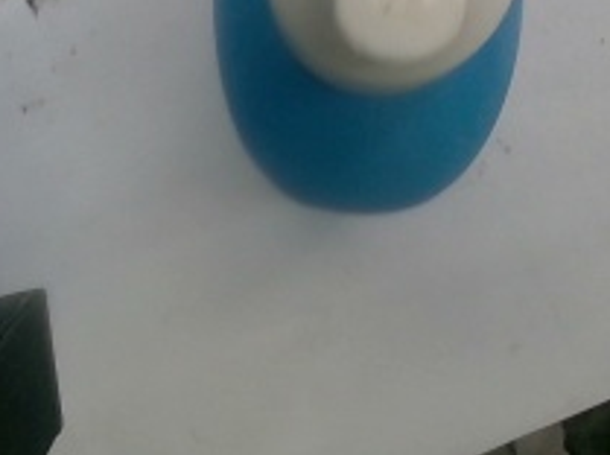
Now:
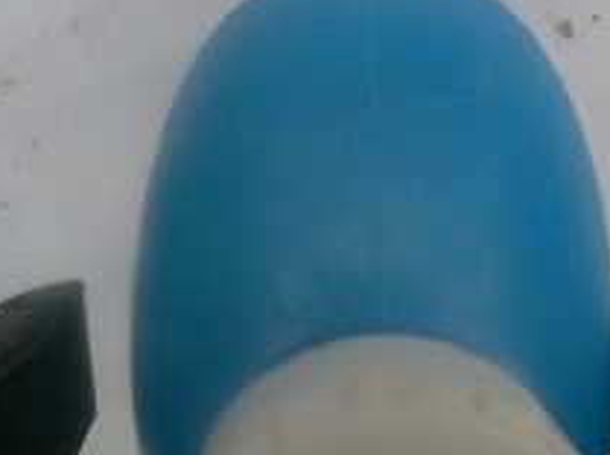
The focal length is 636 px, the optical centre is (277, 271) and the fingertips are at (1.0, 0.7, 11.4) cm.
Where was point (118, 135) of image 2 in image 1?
[145, 46]
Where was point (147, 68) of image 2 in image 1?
out of view
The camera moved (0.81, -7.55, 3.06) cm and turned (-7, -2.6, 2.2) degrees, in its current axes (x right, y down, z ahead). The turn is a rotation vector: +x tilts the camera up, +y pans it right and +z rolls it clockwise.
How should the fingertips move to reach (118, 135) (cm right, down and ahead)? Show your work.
Match in image 1: (145, 46)
Lens distortion: small
With the camera's turn undone = (145, 46) rotated by (7, 2.6, -2.2) degrees = (158, -38)
Disparity in y = -38 − 135 = -173 px
Pixels from centre = -38 − 271 = -309 px
Depth = (focal length × move down − pixels from centre × move ahead) / disparity = (636 × (-7.55) − (-309) × 3.06) / (-173) = (-4801.8 − (-945.54)) / (-173) = -3856.26 / (-173) = 22.3 cm
Right of the camera = (x − centre x) × depth / focal length = (118 − 277) × 22.3 / 636 = -5.6 cm
Down from the camera = (y − centre y) × depth / focal length = (135 − 271) × 22.3 / 636 = -4.8 cm
From the fingertips = (right, down, depth) − fingertips = (-5.6, -4.8, 22.3) − (1.0, 0.7, 11.4) = (-6.6, -5.5, 10.9) cm
Between the fingers? no
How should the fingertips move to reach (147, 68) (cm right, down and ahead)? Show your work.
Match in image 1: out of view, so can't triangulate
Estimated depth ≈ 21.4 cm
Right of the camera = (x − centre x) × depth / focal length = (147 − 277) × 21.4 / 636 = -4.4 cm
Down from the camera = (y − centre y) × depth / focal length = (68 − 271) × 21.4 / 636 = -6.8 cm
From the fingertips = (right, down, depth) − fingertips = (-4.4, -6.8, 21.4) − (1.0, 0.7, 11.4) = (-5.4, -7.5, 10.0) cm
Between the fingers? no
